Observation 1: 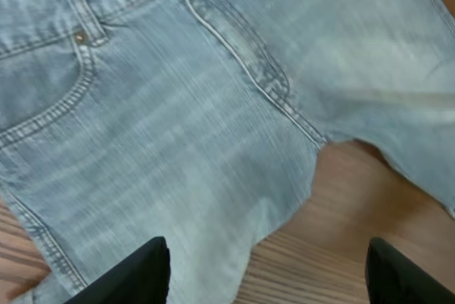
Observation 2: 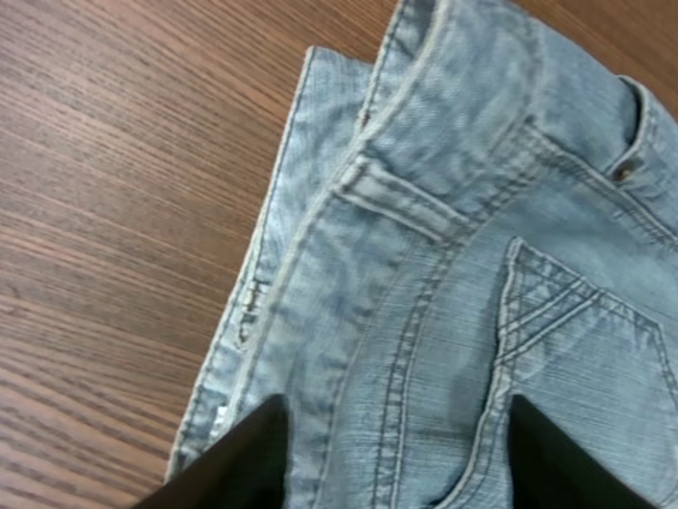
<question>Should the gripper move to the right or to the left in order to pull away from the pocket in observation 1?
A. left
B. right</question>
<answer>B.</answer>
